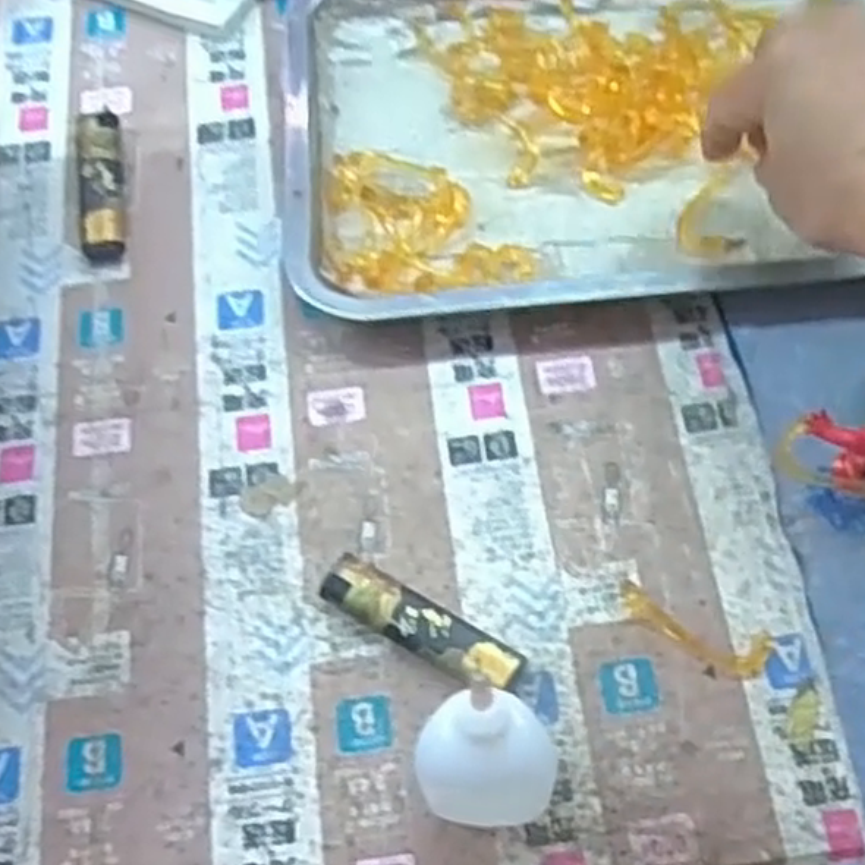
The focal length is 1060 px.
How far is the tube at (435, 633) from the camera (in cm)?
38.6
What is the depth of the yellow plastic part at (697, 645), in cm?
38.7
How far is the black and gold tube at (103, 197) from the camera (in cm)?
47.8
